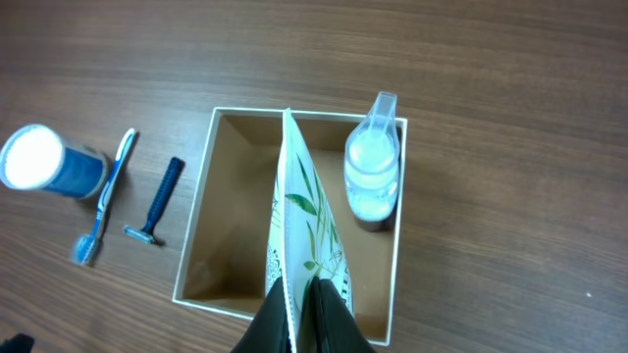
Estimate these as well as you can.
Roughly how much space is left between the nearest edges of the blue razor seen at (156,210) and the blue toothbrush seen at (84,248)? Approximately 0.036 metres
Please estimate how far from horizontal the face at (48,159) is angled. Approximately 6°
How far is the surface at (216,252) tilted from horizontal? Approximately 88°
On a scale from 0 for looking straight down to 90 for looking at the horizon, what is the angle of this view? Approximately 17°
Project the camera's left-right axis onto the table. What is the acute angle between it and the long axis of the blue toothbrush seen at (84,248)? Approximately 71°
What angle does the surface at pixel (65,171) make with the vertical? Approximately 2°
